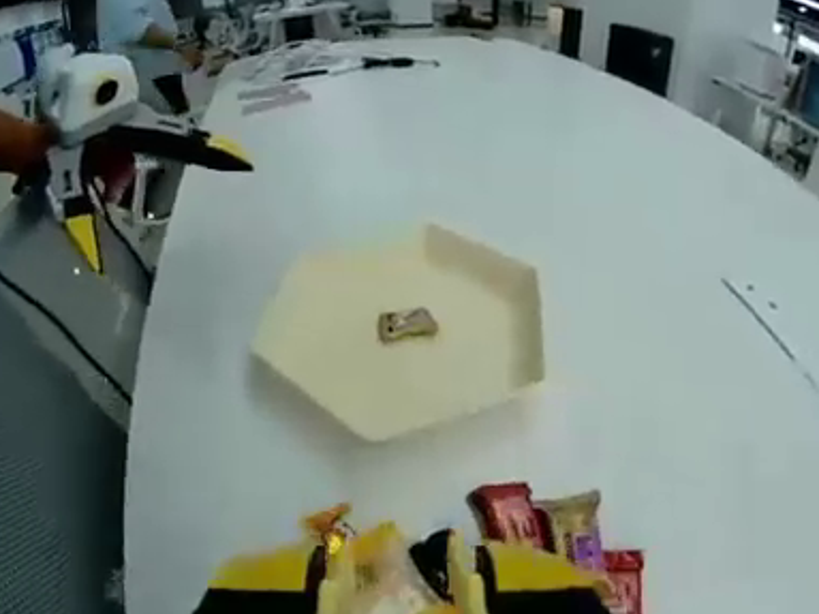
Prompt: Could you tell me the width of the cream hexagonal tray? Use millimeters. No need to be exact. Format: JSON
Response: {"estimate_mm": 204}

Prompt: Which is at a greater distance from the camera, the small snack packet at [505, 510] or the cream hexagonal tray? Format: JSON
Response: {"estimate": "cream hexagonal tray"}

